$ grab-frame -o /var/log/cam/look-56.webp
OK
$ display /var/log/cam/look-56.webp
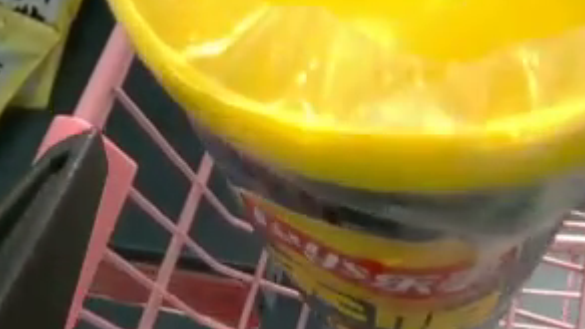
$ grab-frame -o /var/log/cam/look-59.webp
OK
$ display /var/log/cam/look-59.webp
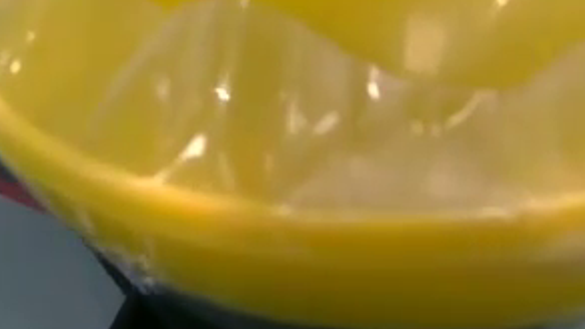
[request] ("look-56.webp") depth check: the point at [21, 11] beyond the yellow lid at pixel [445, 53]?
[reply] Yes
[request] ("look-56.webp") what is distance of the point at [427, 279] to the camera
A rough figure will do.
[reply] Estimated at 90 millimeters.
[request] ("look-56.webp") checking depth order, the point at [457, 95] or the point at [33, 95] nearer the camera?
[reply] The point at [457, 95] is nearer the lens.
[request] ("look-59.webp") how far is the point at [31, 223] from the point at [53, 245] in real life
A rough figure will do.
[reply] Around 65 millimeters, point to point.
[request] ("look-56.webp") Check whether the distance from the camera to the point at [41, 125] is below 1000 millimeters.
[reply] Yes
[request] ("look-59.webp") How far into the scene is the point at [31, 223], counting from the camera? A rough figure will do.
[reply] I'd estimate 1190 millimeters.
